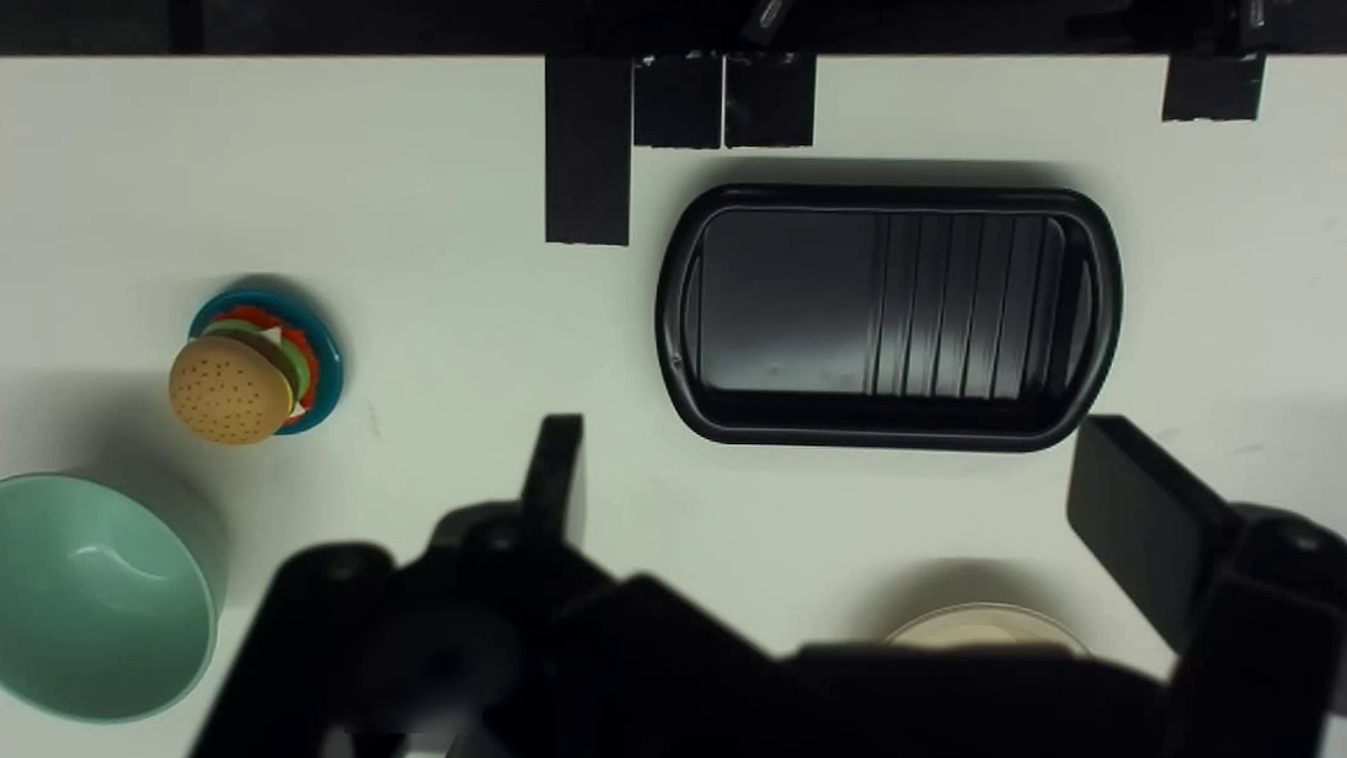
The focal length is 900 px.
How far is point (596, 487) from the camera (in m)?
0.585
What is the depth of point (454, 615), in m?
0.112
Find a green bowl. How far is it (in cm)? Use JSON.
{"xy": [76, 604], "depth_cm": 59.5}
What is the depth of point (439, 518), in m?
0.599
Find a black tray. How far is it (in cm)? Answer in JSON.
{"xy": [790, 308], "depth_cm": 53.6}
